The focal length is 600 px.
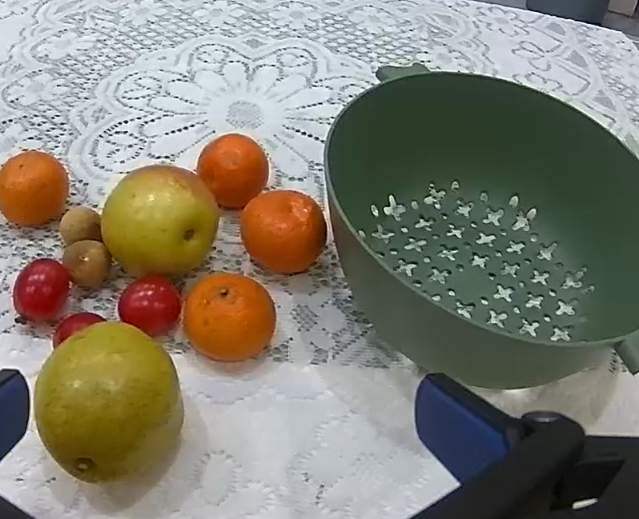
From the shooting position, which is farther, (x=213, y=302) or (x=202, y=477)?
(x=213, y=302)

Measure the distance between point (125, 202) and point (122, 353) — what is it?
0.314ft

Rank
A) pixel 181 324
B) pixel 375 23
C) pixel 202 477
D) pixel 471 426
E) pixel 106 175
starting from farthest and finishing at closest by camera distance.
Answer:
1. pixel 375 23
2. pixel 106 175
3. pixel 181 324
4. pixel 202 477
5. pixel 471 426

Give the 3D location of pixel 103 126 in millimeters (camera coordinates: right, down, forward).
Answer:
(-156, -97, 409)

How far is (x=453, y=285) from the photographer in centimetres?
34.7

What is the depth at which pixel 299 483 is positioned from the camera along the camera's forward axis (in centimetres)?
26.1

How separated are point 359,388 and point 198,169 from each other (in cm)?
16.3

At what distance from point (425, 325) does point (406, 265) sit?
11.0cm

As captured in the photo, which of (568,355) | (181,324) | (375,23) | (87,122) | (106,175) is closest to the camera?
(568,355)

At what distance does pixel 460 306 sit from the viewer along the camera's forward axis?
13.35 inches

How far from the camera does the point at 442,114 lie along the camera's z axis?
0.360 m

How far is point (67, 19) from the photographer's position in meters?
0.517

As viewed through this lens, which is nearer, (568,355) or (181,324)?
(568,355)

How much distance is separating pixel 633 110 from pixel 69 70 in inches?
20.52

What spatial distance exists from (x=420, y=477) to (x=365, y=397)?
0.050 m

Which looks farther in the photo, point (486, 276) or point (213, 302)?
point (486, 276)

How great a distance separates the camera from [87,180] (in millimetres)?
372

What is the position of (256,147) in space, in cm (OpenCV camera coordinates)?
(-3.7, -6.7, 35.2)

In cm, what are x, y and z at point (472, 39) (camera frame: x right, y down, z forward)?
(15.8, -21.5, 55.7)

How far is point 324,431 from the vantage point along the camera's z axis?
0.919 feet

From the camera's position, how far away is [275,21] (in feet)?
1.764

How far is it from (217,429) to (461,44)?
1.437 feet

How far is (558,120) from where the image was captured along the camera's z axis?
34.9 centimetres
